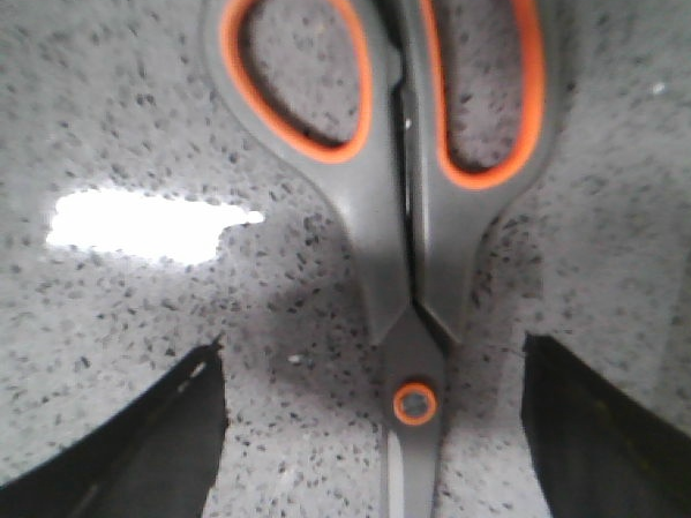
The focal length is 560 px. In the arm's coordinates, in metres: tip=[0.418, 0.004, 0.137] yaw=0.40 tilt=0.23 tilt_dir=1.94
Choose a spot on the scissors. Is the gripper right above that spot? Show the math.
Scissors: pixel (399, 230)
Going straight down, the gripper lands at: (374, 347)
Gap right in the image ≈ 0.007 m
Gap up in the image ≈ 0.029 m
Image right, in the arm's axes = (cos(yaw), sin(yaw)) = (cos(0.40), sin(0.40)) = (0.921, 0.389)
Image up, in the arm's axes = (-sin(yaw), cos(yaw)) = (-0.389, 0.921)
Move = gap right · image right + gap up · image up = 0.007 · (0.921, 0.389) + 0.029 · (-0.389, 0.921) = (-0.005, 0.029) m
Target = tip + move = (0.418, 0.004) + (-0.005, 0.029) = (0.413, 0.033) m
Length of the move = √((-0.005)² + 0.029²) = 0.029 m
Lined up (within 0.02 m)? 0.029 ≥ 0.02, so no
